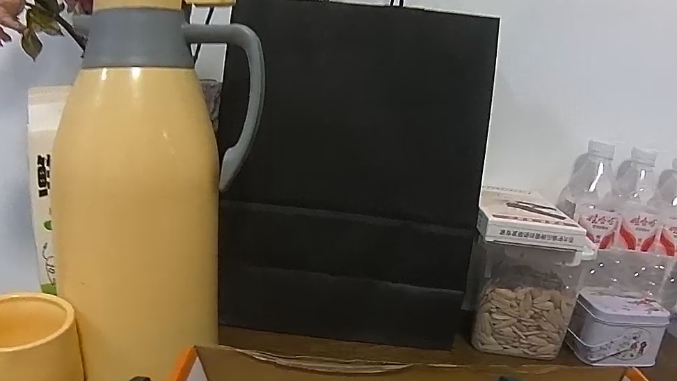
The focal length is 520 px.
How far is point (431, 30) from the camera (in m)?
0.43
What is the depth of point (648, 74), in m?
0.52
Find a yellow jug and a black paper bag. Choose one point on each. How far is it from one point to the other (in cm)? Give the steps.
Yellow jug: pixel (138, 182), depth: about 34.4 cm
Black paper bag: pixel (350, 204), depth: about 49.0 cm
Difference in the image plane: about 15.4 cm
Depth difference = 49.0 - 34.4 = 14.6 cm
Total distance = sqrt(difference in the image plane^2 + depth difference^2) = sqrt(15.4^2 + 14.6^2) = 21.2 cm
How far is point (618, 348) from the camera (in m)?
0.48
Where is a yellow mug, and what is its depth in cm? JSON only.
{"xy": [17, 358], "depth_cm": 29.4}
